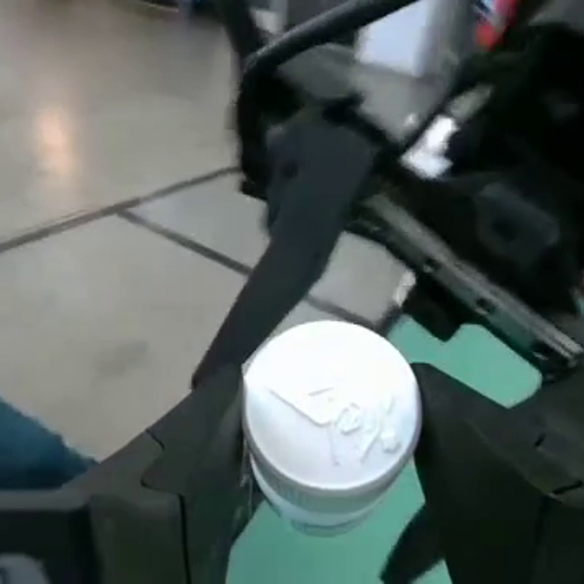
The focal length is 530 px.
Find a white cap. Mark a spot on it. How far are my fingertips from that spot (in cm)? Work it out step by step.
Where the fingertips would meet: pixel (322, 382), depth ≈ 10.9 cm
White cap: pixel (331, 403), depth ≈ 8.9 cm
Ahead = object depth − fingertip depth = 8.9 − 10.9 = -2.0 cm
Right of the fingertips ≈ 0.0 cm
Down from the fingertips ≈ 0.0 cm
Total distance = √(ahead² + right² + down²) = √((-2.0)² + 0.0² + 0.0²) = 2.0 cm
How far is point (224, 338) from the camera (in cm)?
13.1
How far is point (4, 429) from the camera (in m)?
0.658
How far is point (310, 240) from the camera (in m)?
0.138
